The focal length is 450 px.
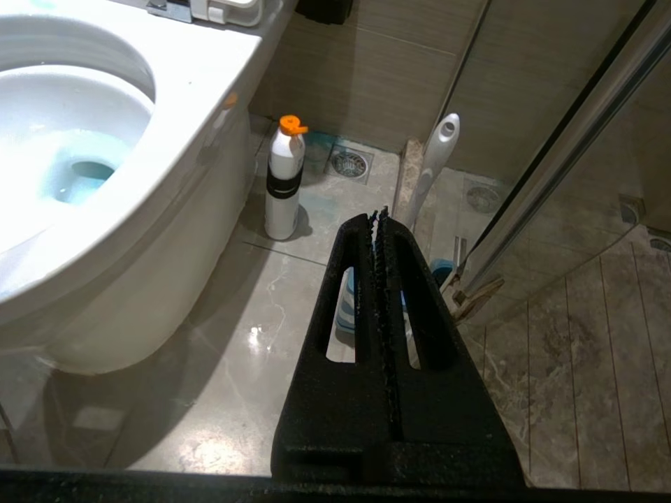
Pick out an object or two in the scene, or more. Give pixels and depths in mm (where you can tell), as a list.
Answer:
- brush handle (435,157): 493 mm
- white cleaner bottle (284,182): 751 mm
- glass shower door (577,133)

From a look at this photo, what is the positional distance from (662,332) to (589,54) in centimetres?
56.3

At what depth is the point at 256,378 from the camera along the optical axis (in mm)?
733

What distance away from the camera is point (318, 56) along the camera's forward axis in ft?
3.034

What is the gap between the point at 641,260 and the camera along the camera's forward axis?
1011 millimetres

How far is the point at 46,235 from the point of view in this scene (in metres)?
0.367

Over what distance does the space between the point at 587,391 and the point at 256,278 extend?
0.626 m

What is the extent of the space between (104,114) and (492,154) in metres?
0.755

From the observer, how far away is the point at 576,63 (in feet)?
2.619

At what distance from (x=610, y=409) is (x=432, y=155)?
0.612 metres

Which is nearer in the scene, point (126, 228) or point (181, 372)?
point (126, 228)

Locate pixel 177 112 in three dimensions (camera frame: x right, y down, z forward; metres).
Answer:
(-0.166, -0.146, 0.472)

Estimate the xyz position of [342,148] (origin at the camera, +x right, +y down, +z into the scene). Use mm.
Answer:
(16, -242, 1067)

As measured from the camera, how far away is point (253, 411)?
2.312ft

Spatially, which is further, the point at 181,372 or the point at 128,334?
the point at 181,372

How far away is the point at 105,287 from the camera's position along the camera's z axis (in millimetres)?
475

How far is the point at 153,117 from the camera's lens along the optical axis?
0.463m

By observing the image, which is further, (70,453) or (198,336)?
(198,336)
